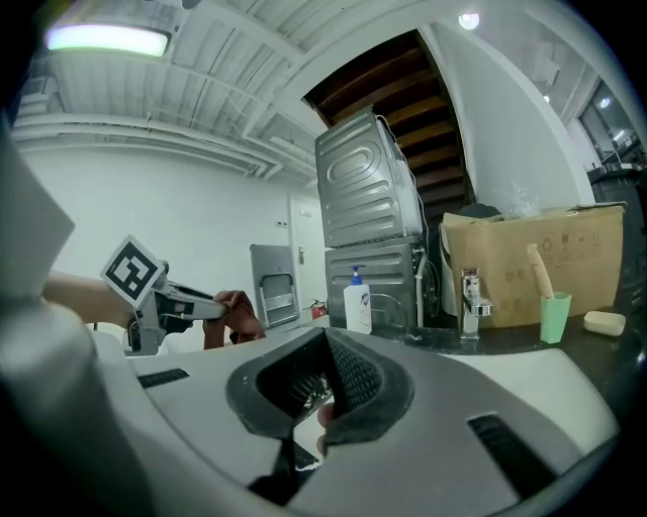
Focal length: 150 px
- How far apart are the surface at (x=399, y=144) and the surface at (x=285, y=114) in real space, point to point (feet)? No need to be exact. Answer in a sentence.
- The actual distance between the surface at (x=399, y=144) and the surface at (x=285, y=114) is close to 4 feet.
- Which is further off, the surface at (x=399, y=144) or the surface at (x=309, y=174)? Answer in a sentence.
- Looking at the surface at (x=399, y=144) and the surface at (x=309, y=174), the one further back is the surface at (x=309, y=174).
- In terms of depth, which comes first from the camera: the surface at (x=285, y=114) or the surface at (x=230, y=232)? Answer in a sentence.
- Comparing the surface at (x=285, y=114) with the surface at (x=230, y=232), the nearer to the camera is the surface at (x=285, y=114).
